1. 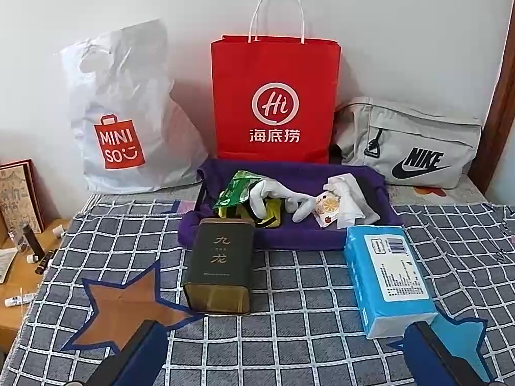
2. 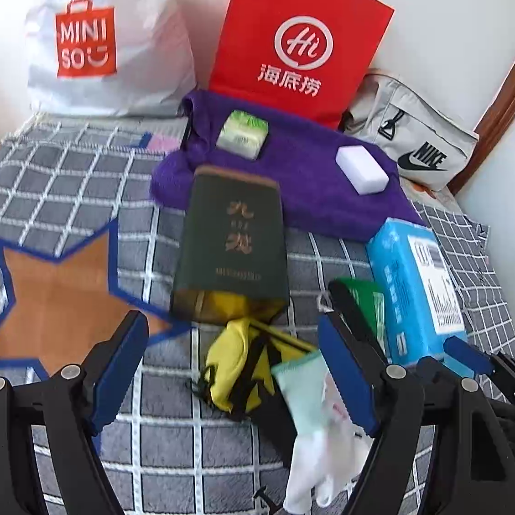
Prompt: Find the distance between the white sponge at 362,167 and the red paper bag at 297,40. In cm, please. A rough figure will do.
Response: 21 cm

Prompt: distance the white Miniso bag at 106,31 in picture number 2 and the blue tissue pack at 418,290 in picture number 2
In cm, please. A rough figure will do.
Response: 42 cm

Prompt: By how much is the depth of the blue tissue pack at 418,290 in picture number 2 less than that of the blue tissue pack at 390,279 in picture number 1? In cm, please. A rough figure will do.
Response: 15 cm

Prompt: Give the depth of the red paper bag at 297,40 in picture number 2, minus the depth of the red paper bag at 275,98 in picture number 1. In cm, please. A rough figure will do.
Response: -22 cm

